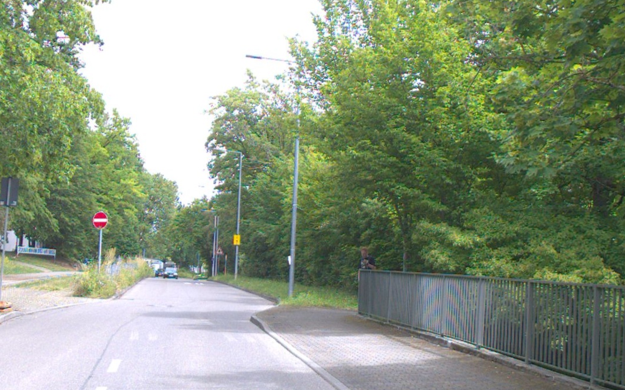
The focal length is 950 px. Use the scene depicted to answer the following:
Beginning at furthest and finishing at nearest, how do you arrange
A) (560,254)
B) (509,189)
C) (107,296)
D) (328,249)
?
1. (328,249)
2. (107,296)
3. (509,189)
4. (560,254)

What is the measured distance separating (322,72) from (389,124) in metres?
4.44

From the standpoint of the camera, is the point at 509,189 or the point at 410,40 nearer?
the point at 410,40

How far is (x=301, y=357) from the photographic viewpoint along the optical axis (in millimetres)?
14631

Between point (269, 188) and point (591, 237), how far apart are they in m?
39.0

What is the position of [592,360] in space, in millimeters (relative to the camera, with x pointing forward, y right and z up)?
(11127, 3226, -1833)

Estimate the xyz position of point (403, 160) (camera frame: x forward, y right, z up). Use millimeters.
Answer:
(21956, 2062, 742)

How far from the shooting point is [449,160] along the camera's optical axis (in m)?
19.2

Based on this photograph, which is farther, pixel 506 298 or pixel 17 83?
pixel 17 83

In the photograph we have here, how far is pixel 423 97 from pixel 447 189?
7.54 feet

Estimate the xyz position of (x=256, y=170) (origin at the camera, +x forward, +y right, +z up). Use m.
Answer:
(63.21, -3.72, 1.51)

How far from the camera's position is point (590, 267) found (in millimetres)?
16968

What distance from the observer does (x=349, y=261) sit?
34633 millimetres

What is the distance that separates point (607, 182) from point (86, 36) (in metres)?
12.9

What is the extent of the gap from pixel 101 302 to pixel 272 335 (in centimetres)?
1163

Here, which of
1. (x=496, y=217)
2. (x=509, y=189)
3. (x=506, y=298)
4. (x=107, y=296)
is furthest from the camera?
(x=107, y=296)

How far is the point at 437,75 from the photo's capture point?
62.2 ft

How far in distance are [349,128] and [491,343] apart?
816 centimetres

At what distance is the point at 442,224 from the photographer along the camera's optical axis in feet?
62.4

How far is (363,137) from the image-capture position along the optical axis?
21.1 metres

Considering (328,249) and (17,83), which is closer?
(17,83)

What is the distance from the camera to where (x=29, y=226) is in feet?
248

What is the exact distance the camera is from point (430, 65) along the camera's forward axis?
19507 mm
